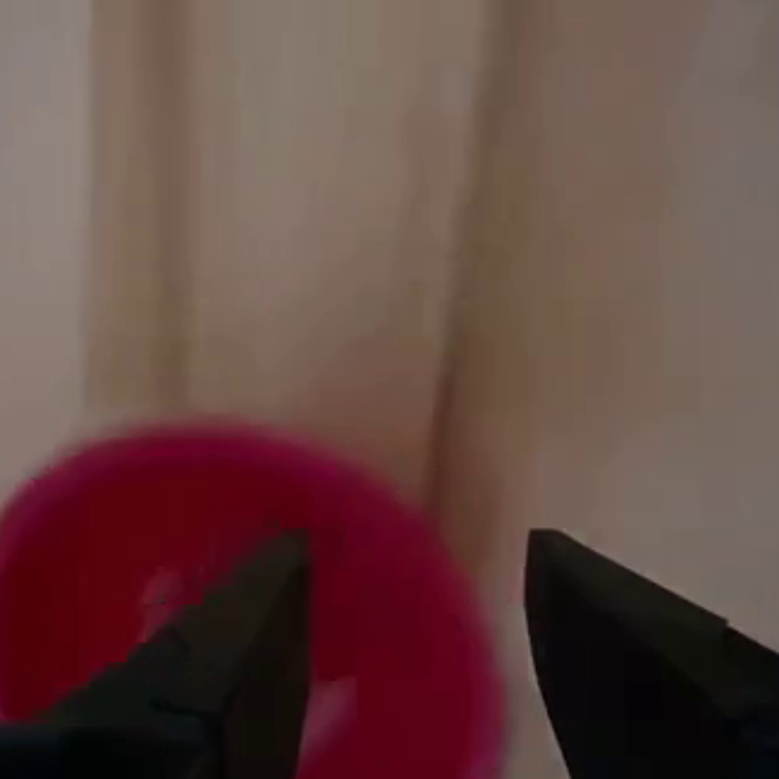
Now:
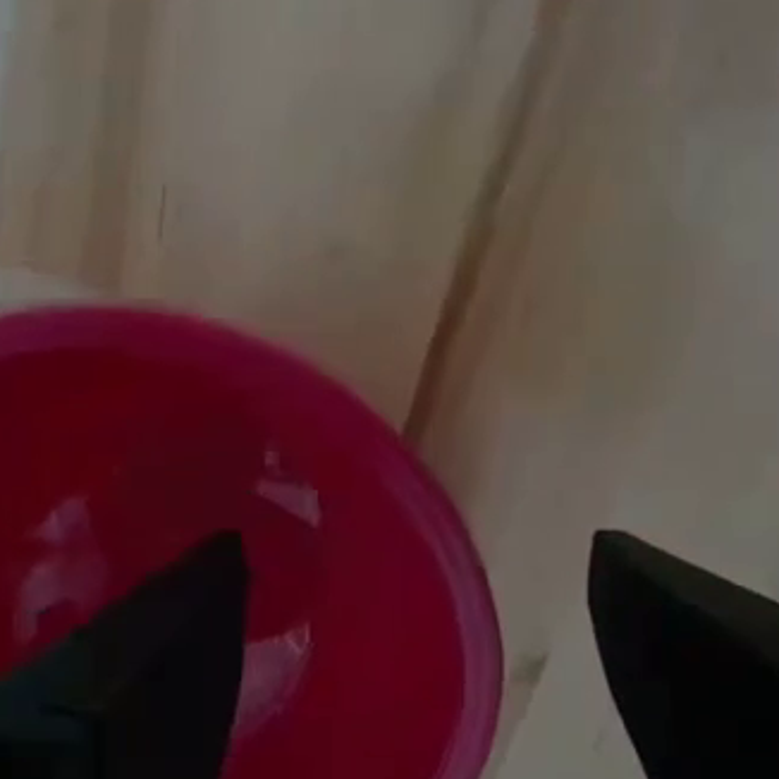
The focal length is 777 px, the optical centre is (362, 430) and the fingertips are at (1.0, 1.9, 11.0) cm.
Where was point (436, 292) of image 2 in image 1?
[429, 374]
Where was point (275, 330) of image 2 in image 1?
[305, 425]
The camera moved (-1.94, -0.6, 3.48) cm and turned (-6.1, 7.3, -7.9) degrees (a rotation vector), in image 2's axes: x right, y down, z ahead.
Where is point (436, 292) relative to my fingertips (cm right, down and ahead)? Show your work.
In image 1: (429, 374)
Lens distortion: small
Without the rotation = (429, 374) rotated by (6.1, -7.3, 7.9) degrees = (343, 293)
Shift in x = 343 - 436 = -93 px
Pixels from centre = 343 - 362 = -19 px
Depth = (focal length * move right - pixels from centre * move ahead) / shift = (777 * (-1.94) - (-19) * 3.48) / (-93) = (-1507.38 - (-66.12)) / (-93) = -1441.26 / (-93) = 15.5 cm
Right of the camera = (x - centre x) * depth / focal length = (436 - 362) * 15.5 / 777 = 1.5 cm
Down from the camera = (y - centre y) * depth / focal length = (292 - 430) * 15.5 / 777 = -2.8 cm
From the fingertips = (right, down, depth) - fingertips = (1.5, -2.8, 15.5) - (1.0, 1.9, 11.0) = (0.5, -4.7, 4.5) cm
Would closing now pinch that exact spot? no
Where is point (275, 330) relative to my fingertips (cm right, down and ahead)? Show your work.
In image 1: (305, 425)
Lens distortion: small
Without the rotation = (305, 425) rotated by (6.1, -7.3, 7.9) degrees = (211, 326)
Shift in x = 211 - 275 = -64 px
Pixels from centre = 211 - 362 = -151 px
Depth = (focal length * move right - pixels from centre * move ahead) / shift = (777 * (-1.94) - (-151) * 3.48) / (-64) = (-1507.38 - (-525.48)) / (-64) = -981.9 / (-64) = 15.3 cm
Right of the camera = (x - centre x) * depth / focal length = (275 - 362) * 15.3 / 777 = -1.7 cm
Down from the camera = (y - centre y) * depth / focal length = (330 - 430) * 15.3 / 777 = -2.0 cm
From the fingertips = (right, down, depth) - fingertips = (-1.7, -2.0, 15.3) - (1.0, 1.9, 11.0) = (-2.7, -3.9, 4.3) cm
Would closing now pinch that exact spot? no
